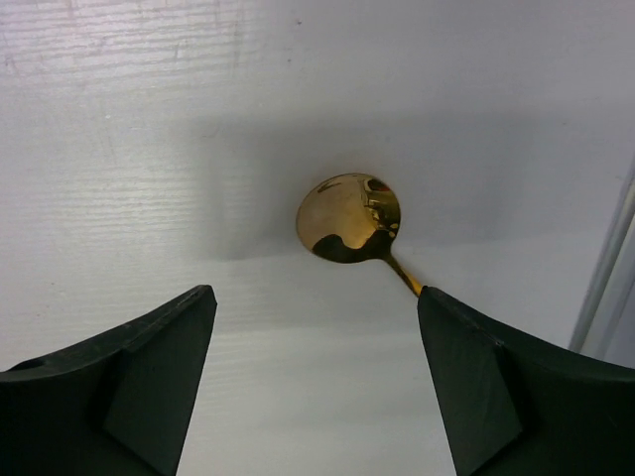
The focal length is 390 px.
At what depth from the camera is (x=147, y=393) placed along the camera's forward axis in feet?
0.301

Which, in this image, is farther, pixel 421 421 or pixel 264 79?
pixel 421 421

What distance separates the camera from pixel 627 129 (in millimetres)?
149

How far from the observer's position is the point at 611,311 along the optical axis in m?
0.206

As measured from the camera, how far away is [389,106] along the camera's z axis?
13.9 cm

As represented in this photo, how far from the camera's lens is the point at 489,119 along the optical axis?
0.144 meters

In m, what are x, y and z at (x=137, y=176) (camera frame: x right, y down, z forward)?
(-0.065, -0.022, 0.144)

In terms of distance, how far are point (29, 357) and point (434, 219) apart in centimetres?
19.5

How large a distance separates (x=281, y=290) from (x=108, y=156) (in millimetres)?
86

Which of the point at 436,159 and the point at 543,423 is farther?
the point at 436,159

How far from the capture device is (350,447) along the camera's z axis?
0.234m

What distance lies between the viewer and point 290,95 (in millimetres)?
134

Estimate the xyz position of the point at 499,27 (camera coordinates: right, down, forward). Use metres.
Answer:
(0.062, -0.070, 0.129)

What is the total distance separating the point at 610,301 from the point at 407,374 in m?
0.113

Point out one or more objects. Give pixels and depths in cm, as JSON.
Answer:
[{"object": "metal edge strip", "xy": [605, 288], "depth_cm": 19.7}, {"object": "gold spoon", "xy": [347, 219], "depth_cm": 15.9}]

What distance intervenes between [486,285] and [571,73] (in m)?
0.092

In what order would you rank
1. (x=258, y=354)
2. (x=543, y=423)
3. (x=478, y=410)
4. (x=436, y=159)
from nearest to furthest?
(x=543, y=423) < (x=478, y=410) < (x=436, y=159) < (x=258, y=354)

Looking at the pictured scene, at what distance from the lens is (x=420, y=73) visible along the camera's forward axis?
5.28 inches
